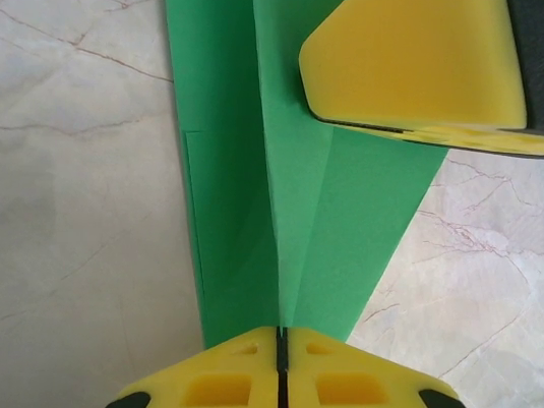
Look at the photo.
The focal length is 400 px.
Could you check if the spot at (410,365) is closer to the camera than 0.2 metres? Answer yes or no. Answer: yes
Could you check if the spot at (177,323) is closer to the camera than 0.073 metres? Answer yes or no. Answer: no
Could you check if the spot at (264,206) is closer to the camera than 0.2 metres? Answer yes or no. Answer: yes
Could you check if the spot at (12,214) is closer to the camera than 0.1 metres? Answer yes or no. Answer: yes
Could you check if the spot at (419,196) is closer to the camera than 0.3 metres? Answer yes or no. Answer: yes
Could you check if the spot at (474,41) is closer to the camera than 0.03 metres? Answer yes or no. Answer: no
